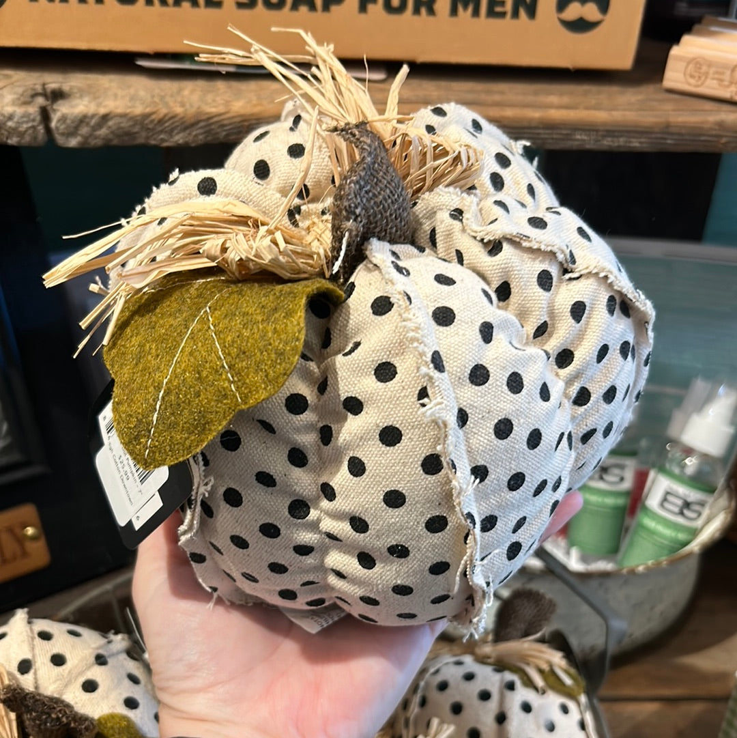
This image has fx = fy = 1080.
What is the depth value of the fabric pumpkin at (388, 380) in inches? 13.3
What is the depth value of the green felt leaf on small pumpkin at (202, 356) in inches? 12.9
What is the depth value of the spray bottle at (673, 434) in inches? 25.6
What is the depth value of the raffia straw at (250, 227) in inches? 13.8
